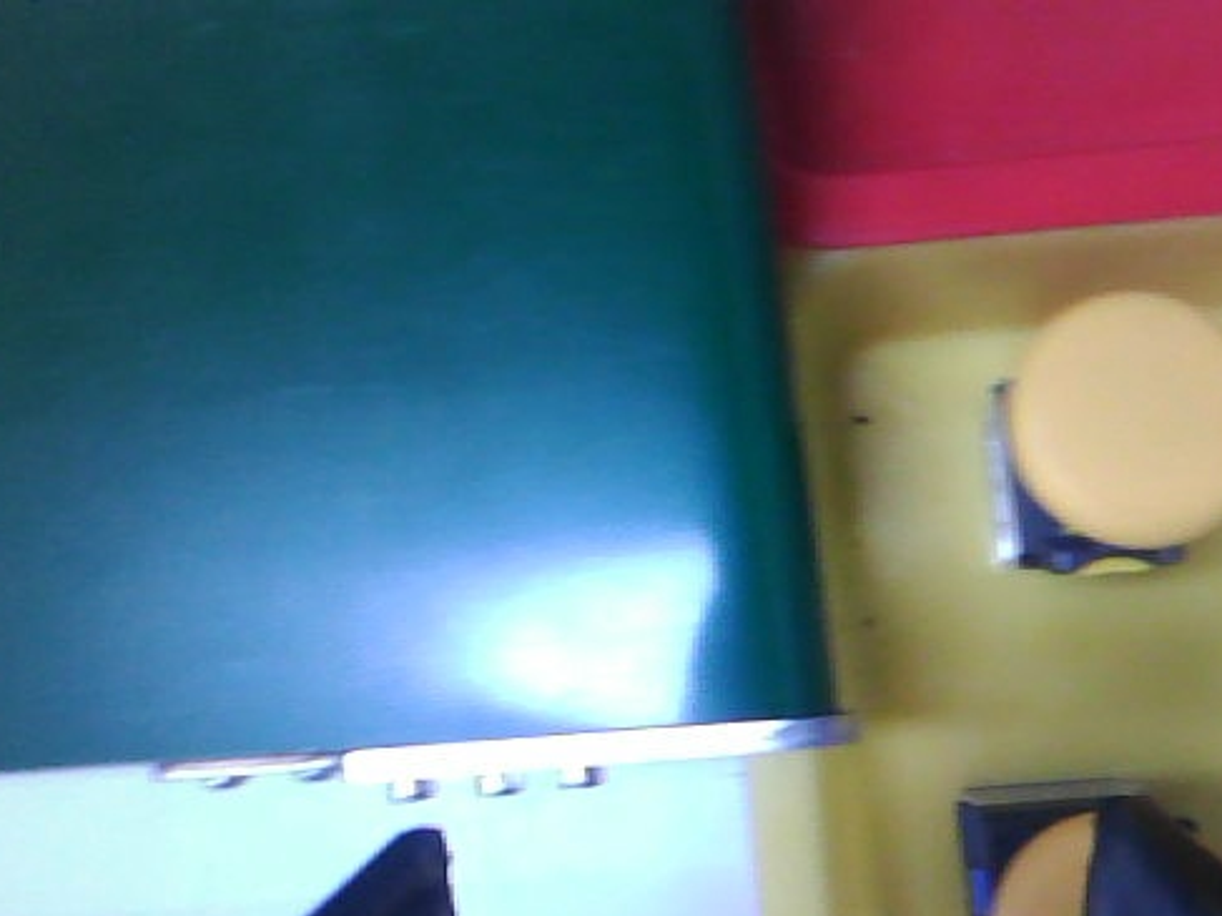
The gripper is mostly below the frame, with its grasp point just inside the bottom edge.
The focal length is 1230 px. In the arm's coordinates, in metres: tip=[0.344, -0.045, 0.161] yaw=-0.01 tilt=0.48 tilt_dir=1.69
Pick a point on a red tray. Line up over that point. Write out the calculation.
Red tray: at (927, 119)
Where the gripper would land: (829, 814)
Gap right in the picture: about 0.024 m
Gap up in the picture: about 0.144 m
Picture right, in the arm's axes = (cos(yaw), sin(yaw)) = (cos(-0.01), sin(-0.01)) = (1.000, -0.010)
Picture up, in the arm's axes = (-sin(yaw), cos(yaw)) = (0.010, 1.000)
Move = gap right * picture right + gap up * picture up = 0.024 * (1.000, -0.010) + 0.144 * (0.010, 1.000) = (0.025, 0.144) m
Goal = tip + move = (0.344, -0.045) + (0.025, 0.144) = (0.369, 0.099) m
Distance to move = sqrt(0.025^2 + 0.144^2) = 0.146 m
Lined up already (within 0.02 m)? 0.146 >= 0.02, so no
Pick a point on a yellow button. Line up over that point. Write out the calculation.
Yellow button: at (1132, 407)
Where the gripper would land: (829, 814)
Gap right in the picture: about 0.048 m
Gap up in the picture: about 0.063 m
Picture right, in the arm's axes = (cos(yaw), sin(yaw)) = (cos(-0.01), sin(-0.01)) = (1.000, -0.010)
Picture up, in the arm's axes = (-sin(yaw), cos(yaw)) = (0.010, 1.000)
Move = gap right * picture right + gap up * picture up = 0.048 * (1.000, -0.010) + 0.063 * (0.010, 1.000) = (0.049, 0.063) m
Goal = tip + move = (0.344, -0.045) + (0.049, 0.063) = (0.393, 0.018) m
Distance to move = sqrt(0.049^2 + 0.063^2) = 0.080 m
Lined up already (within 0.02 m)? 0.080 >= 0.02, so no
